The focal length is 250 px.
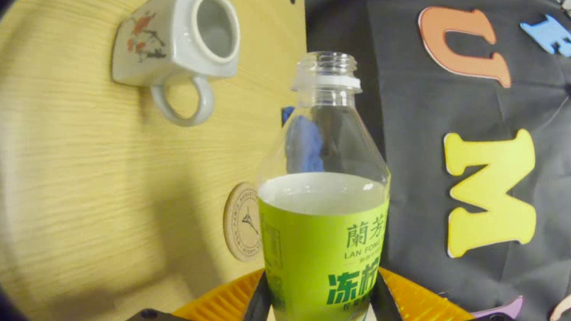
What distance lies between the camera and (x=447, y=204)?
0.52 m

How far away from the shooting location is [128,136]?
5.77 inches

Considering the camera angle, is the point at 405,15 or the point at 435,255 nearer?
the point at 435,255

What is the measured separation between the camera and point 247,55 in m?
0.32

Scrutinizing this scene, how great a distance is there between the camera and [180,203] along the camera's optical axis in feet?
0.63

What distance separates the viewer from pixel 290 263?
9.7 cm

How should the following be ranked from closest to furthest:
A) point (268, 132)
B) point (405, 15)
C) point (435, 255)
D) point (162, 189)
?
point (162, 189)
point (268, 132)
point (435, 255)
point (405, 15)

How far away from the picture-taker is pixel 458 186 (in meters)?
0.52

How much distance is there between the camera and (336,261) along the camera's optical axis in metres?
0.09

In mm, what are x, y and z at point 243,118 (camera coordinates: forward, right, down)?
(306, -54, -59)

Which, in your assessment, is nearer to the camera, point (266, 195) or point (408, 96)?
point (266, 195)

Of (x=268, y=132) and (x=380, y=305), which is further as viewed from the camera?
(x=268, y=132)

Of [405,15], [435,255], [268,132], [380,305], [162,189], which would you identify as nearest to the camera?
[380,305]

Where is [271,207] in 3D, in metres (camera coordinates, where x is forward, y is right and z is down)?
(0.099, -0.006, 0.021)

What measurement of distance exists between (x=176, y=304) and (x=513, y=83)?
954 mm

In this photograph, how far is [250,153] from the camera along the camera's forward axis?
12.55 inches

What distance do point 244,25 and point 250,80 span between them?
4.01 inches

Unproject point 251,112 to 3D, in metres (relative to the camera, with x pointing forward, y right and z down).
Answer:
(0.329, -0.047, -0.073)

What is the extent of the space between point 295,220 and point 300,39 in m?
0.65

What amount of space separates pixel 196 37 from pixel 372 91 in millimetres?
569

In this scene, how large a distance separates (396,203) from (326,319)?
524 mm

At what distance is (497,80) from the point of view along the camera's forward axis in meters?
0.51

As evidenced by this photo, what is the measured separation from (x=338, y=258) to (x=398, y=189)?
0.53 m
